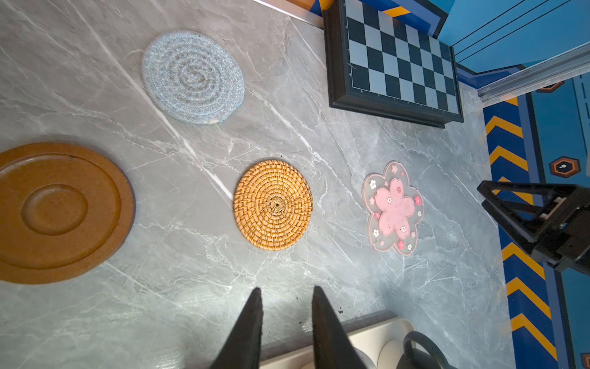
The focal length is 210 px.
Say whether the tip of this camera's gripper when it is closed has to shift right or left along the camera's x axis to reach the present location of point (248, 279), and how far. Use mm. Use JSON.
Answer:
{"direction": "left", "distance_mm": 45}

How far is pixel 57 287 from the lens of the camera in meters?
0.177

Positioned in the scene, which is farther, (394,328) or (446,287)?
(446,287)

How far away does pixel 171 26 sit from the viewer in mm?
239

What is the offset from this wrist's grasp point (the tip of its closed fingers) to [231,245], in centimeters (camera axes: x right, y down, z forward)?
(-6.5, 2.0, 14.8)

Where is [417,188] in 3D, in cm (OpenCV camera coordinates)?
(25.3, 1.3, 40.2)

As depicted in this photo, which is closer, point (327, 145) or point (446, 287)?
point (327, 145)

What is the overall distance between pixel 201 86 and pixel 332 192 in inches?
8.57

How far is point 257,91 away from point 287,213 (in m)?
0.157

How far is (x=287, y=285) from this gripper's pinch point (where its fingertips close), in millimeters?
187

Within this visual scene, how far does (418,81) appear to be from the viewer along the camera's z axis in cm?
37.7

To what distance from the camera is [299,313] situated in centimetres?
26.8

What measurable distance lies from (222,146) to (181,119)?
0.164ft

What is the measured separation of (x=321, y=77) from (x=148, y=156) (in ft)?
0.861

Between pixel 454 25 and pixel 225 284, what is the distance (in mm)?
574

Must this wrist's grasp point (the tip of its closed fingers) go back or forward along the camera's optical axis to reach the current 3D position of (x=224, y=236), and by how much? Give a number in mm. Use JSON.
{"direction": "forward", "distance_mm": 145}

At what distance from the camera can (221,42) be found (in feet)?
0.865

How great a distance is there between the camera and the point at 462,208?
1.517 feet

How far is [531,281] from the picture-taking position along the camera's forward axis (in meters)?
0.530

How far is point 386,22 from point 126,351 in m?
0.540

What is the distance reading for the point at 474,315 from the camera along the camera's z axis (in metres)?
0.436

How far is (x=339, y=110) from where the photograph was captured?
33.6 centimetres

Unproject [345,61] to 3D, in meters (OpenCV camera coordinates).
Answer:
(0.085, -0.163, 0.302)

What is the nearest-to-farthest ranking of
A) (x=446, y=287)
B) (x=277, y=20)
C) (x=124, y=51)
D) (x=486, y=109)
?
(x=124, y=51) → (x=277, y=20) → (x=446, y=287) → (x=486, y=109)

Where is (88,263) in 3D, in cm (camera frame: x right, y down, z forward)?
(-17.3, 6.7, 17.9)

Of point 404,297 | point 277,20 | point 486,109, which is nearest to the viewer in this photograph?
point 277,20

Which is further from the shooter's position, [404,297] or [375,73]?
[404,297]
